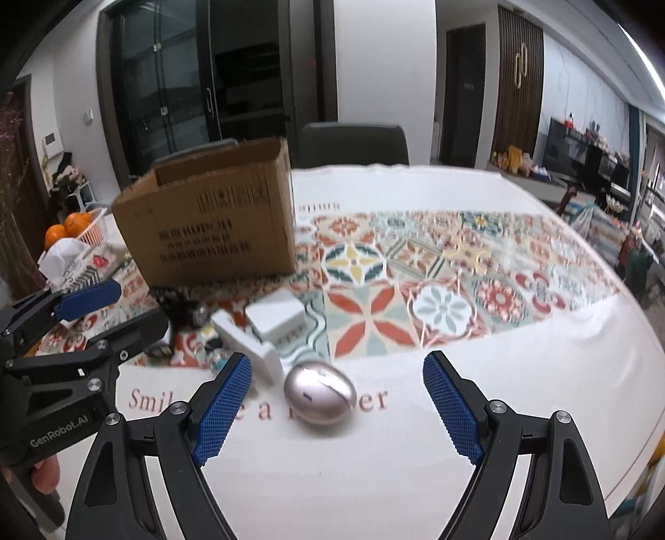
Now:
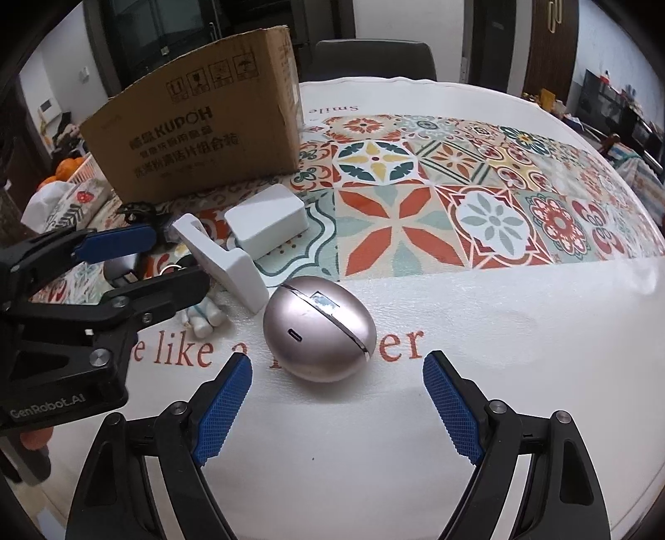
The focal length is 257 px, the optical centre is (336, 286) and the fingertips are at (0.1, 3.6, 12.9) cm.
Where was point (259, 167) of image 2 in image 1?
[265, 269]
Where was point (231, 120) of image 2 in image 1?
[246, 232]
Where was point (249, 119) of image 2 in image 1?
[260, 234]
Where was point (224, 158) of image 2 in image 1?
[238, 259]
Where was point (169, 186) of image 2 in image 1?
[188, 273]
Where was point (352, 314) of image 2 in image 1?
[341, 382]
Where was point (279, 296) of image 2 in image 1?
[295, 373]
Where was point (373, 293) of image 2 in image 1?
[353, 369]
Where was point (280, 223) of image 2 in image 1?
[288, 321]
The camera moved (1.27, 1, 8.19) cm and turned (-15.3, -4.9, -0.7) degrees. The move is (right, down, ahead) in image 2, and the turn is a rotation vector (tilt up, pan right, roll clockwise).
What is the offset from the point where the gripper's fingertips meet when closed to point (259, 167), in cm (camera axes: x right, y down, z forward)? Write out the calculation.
In image 1: (265, 269)
Lens distortion: too large to triangulate
Estimated depth ~ 21.9 cm
Right of the camera ~ -7.3 cm
Down from the camera ~ -11.4 cm
Offset = (right, down, depth) - fingertips = (-7.3, -11.4, 21.9) - (0.1, 3.6, 12.9) = (-7.4, -15.0, 9.0) cm
Would closing now pinch that exact spot? no
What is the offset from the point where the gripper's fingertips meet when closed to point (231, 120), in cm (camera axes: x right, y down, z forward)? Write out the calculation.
In image 1: (246, 232)
Lens distortion: too large to triangulate
Estimated depth ~ 17.1 cm
Right of the camera ~ -8.9 cm
Down from the camera ~ -14.1 cm
Offset = (right, down, depth) - fingertips = (-8.9, -14.1, 17.1) - (0.1, 3.6, 12.9) = (-9.0, -17.7, 4.2) cm
Would closing now pinch that exact spot? no
